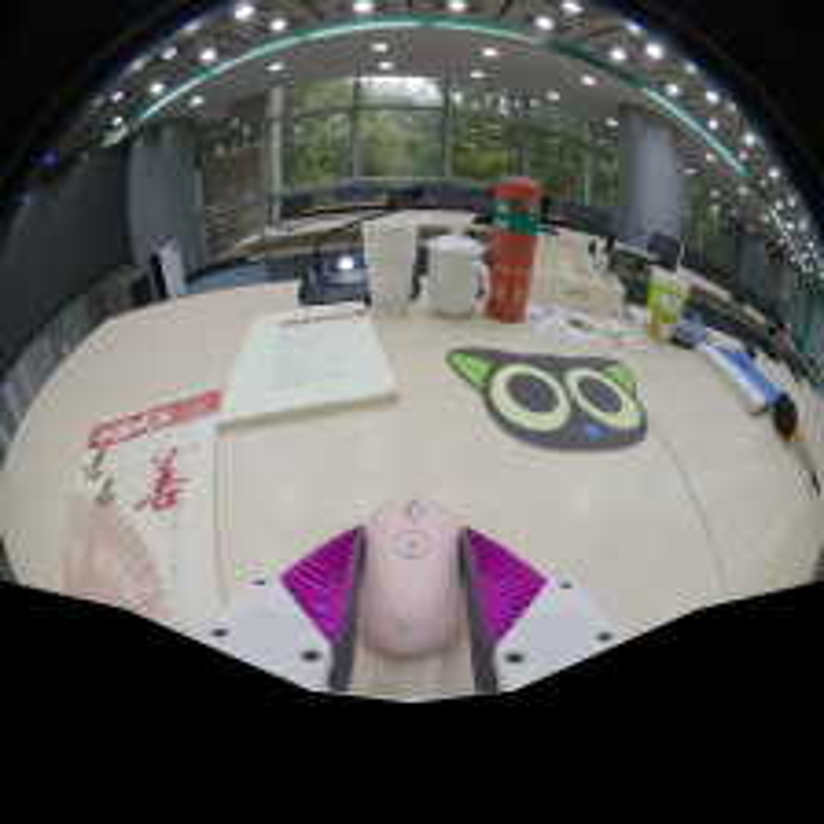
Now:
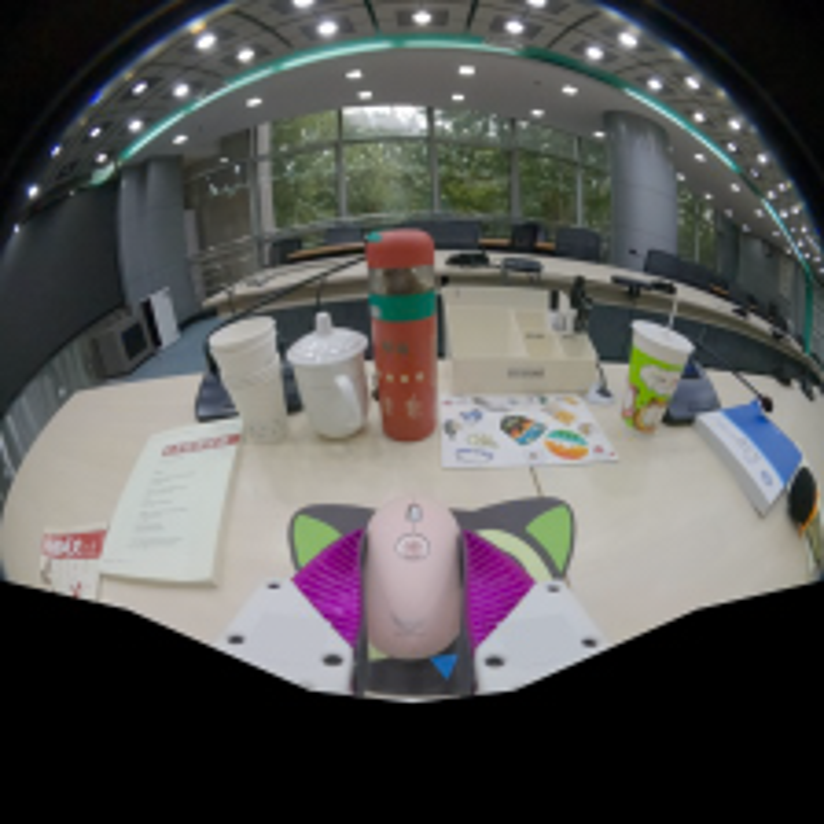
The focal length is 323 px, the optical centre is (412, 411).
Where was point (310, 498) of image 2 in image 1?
[456, 344]
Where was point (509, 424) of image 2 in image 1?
[572, 322]
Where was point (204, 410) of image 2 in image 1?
[313, 296]
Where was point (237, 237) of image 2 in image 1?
[244, 195]
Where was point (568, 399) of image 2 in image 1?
[605, 316]
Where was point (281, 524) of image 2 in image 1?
[438, 359]
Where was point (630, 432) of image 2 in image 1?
[651, 340]
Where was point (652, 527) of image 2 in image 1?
[677, 388]
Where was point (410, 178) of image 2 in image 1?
[415, 145]
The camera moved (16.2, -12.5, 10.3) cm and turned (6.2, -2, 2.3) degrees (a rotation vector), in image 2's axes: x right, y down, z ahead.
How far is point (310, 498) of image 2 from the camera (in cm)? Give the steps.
Same point in image 1: (456, 344)
Lens distortion: small
Without the rotation = (456, 344) rotated by (-6.2, 2, -2.3) degrees = (465, 378)
Parallax in x = 465 - 310 = 155 px
Pixels from centre = 465 - 412 = 53 px
Depth = (focal length * move right - pixels from centre * move ahead) / parallax = (323 * 16.2 - 53 * 10.3) / 155 = (5232.6 - 545.9) / 155 = 4686.7 / 155 = 30.2 cm
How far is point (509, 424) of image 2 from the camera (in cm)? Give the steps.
Same point in image 1: (572, 322)
Lens distortion: too large to triangulate
Depth ~ 38.0 cm
